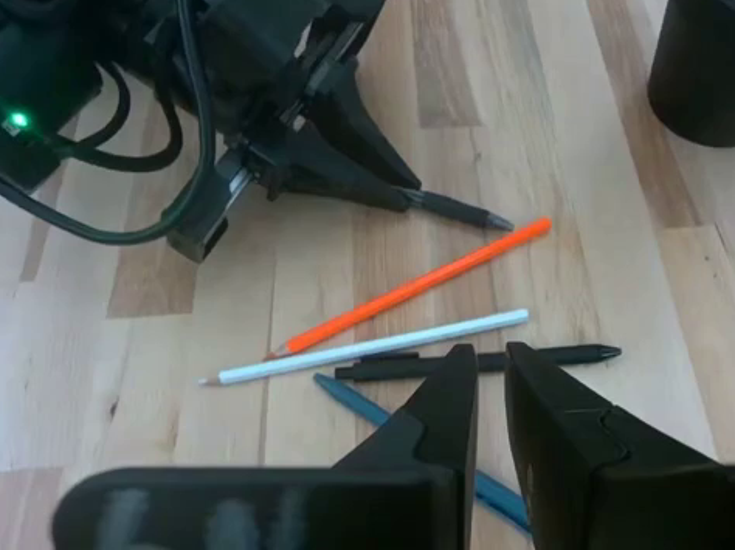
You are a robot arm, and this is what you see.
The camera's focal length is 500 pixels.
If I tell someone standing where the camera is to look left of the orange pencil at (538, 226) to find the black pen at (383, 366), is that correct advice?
yes

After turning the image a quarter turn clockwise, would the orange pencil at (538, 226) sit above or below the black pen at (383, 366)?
below

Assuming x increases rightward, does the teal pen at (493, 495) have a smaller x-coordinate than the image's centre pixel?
no

